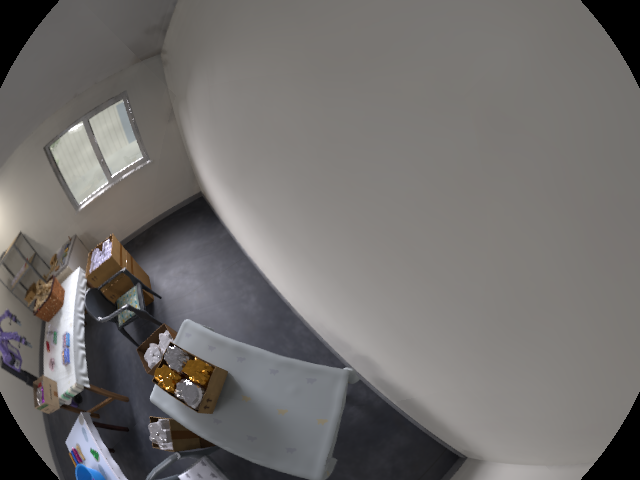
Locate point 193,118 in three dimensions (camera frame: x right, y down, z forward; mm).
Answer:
(-1109, -1065, 1430)

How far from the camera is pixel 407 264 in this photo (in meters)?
0.473

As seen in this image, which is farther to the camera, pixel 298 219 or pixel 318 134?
pixel 298 219

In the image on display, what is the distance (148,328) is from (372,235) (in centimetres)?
264.8

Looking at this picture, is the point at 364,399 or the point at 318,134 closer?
the point at 318,134

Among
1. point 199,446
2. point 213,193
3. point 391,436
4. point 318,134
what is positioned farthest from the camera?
point 213,193

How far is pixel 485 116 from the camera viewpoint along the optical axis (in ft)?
0.626

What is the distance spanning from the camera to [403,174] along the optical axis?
359 mm

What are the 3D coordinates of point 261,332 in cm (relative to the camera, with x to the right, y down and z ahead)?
(-54.6, 86.3, 181.4)

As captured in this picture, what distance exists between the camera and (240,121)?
0.758 metres

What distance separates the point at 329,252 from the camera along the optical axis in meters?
0.753

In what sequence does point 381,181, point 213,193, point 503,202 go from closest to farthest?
1. point 503,202
2. point 381,181
3. point 213,193

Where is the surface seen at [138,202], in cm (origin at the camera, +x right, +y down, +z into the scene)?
(-308.6, -63.8, 266.9)

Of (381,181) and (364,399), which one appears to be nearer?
(381,181)

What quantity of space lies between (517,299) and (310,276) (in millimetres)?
890

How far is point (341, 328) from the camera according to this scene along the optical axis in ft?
3.693

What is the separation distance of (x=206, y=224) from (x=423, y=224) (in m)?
3.216

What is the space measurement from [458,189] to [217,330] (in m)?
2.192

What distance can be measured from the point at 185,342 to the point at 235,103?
131.5 centimetres

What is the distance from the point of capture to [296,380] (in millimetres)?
902

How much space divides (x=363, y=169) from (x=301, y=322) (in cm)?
173.8

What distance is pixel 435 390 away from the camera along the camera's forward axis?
0.657 meters

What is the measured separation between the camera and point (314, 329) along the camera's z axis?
1.726 m
